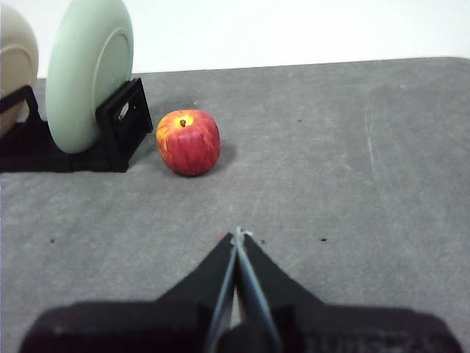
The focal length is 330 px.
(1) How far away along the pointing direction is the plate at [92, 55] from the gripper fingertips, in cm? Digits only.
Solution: 23
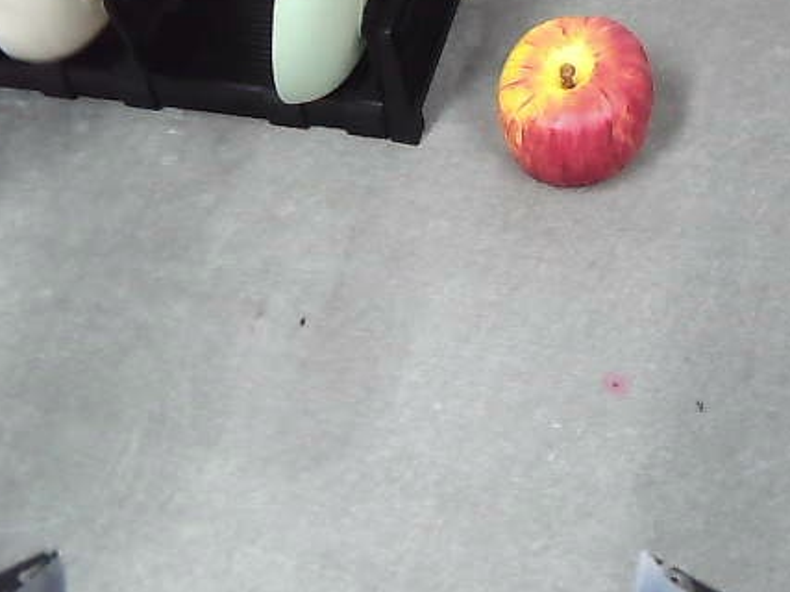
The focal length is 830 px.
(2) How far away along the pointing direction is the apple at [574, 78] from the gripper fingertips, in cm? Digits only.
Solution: 29
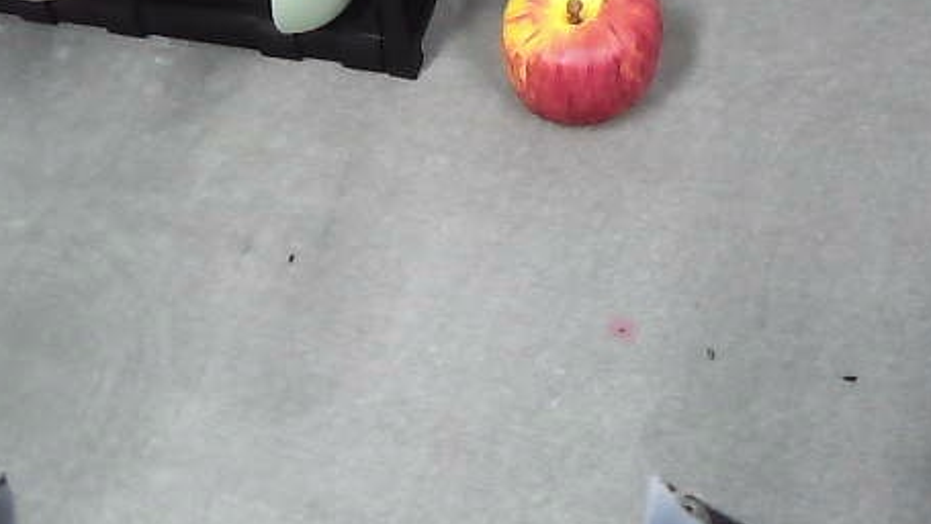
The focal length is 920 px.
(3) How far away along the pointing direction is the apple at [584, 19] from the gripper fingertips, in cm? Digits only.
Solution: 30
